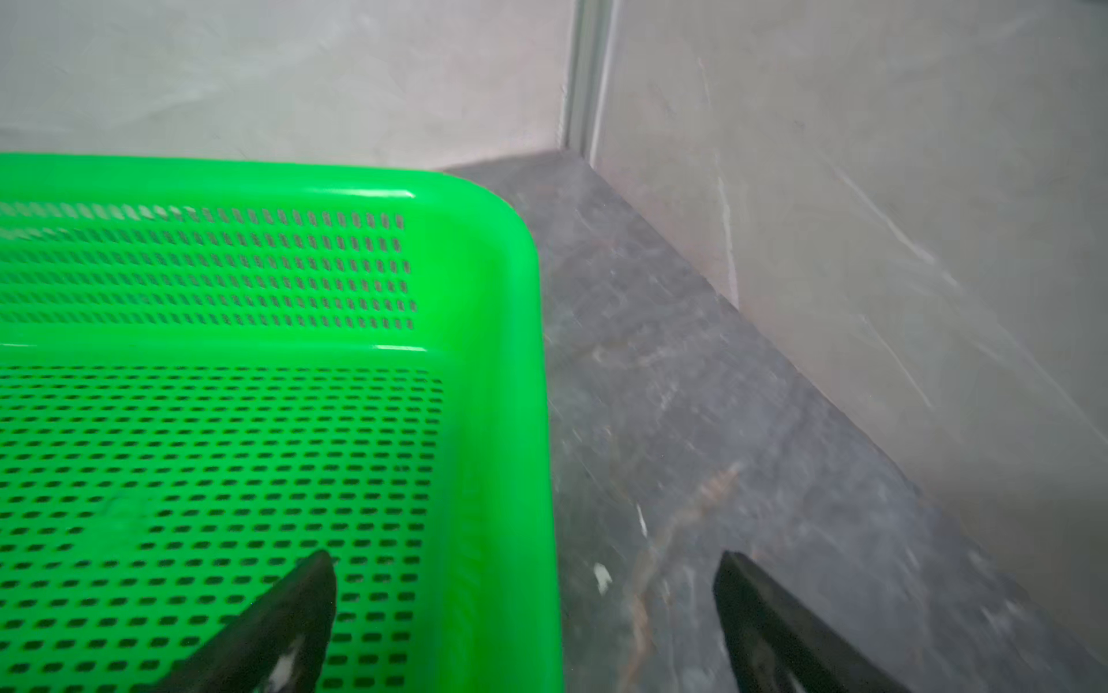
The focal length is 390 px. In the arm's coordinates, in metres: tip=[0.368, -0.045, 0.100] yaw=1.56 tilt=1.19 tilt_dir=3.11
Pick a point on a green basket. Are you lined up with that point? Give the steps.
Green basket: pixel (496, 361)
Spot straight below the gripper: (538, 568)
Error right in the picture ≈ -0.015 m
Error up in the picture ≈ 0.056 m
Picture right, in the arm's axes = (cos(yaw), sin(yaw)) = (cos(1.56), sin(1.56)) = (0.011, 1.000)
Picture up, in the arm's axes = (-sin(yaw), cos(yaw)) = (-1.000, 0.011)
Move = error right × picture right + error up × picture up = -0.015 × (0.011, 1.000) + 0.056 × (-1.000, 0.011) = (-0.056, -0.014) m
Target = tip + move = (0.368, -0.045) + (-0.056, -0.014) = (0.312, -0.059) m
Length of the move = √((-0.056)² + (-0.014)²) = 0.058 m
Lined up (within 0.02 m)? 0.058 ≥ 0.02, so no
